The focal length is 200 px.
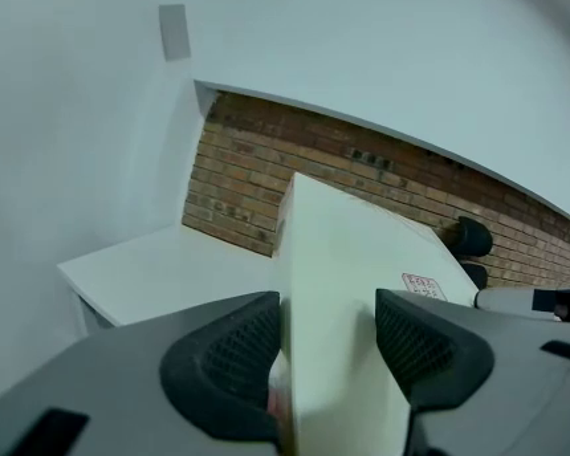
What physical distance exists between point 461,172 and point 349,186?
23.57 inches

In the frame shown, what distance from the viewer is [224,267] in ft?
2.682

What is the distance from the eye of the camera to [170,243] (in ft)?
2.783

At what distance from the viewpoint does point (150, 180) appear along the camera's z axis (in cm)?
77.7

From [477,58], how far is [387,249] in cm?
110.9

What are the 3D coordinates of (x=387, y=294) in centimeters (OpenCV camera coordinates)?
(4.9, 3.5, 9.0)

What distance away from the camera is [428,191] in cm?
78.0

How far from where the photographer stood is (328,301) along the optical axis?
0.354 feet

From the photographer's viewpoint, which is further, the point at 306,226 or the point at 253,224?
the point at 253,224

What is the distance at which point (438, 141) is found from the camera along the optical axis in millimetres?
588

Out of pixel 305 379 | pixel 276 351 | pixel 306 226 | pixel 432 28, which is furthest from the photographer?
pixel 432 28

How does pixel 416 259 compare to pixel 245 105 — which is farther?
pixel 245 105

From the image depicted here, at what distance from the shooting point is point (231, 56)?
0.668 meters

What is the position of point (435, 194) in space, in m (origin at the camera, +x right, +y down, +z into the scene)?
(0.713, -0.144, 0.775)

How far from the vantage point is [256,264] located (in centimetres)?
90.5

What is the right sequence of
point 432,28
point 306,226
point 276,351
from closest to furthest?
1. point 276,351
2. point 306,226
3. point 432,28

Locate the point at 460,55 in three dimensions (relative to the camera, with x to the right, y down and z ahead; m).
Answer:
(0.731, -0.742, 0.450)

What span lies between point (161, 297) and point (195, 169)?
2.103 feet

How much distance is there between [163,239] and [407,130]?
1104mm

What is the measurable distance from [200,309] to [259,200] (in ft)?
2.881

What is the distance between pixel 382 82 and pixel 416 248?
0.754 metres

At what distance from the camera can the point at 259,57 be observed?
25.57 inches

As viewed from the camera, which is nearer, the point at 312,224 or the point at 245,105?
the point at 312,224
